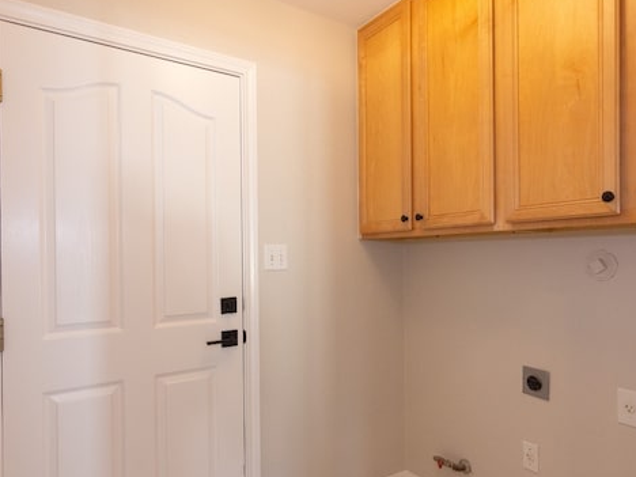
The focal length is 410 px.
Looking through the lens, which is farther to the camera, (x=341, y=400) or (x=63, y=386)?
(x=341, y=400)

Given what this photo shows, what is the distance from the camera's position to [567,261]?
5.04ft

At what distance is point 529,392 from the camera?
163 cm

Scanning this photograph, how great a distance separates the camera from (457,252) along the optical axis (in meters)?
1.98

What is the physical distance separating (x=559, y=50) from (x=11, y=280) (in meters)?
1.86

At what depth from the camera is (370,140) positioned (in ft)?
6.62

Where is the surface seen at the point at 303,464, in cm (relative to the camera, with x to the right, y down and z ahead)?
(-6, 107, 193)

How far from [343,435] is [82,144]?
1.72m

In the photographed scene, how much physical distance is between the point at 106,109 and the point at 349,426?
5.82ft

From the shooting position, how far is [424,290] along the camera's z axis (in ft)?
7.02

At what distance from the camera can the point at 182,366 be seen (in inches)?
65.4

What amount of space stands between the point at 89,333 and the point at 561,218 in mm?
1632

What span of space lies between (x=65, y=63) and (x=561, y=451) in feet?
7.60

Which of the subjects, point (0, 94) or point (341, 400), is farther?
point (341, 400)

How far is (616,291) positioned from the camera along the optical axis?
54.3 inches

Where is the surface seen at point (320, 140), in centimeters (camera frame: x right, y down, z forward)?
(2, -48, 201)

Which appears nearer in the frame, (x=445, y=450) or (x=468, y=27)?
(x=468, y=27)

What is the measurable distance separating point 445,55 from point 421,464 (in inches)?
78.8

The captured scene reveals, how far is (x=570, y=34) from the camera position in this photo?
3.85 feet

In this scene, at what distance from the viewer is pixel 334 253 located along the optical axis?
2048 millimetres

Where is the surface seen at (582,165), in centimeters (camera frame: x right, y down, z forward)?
(77, -21, 114)
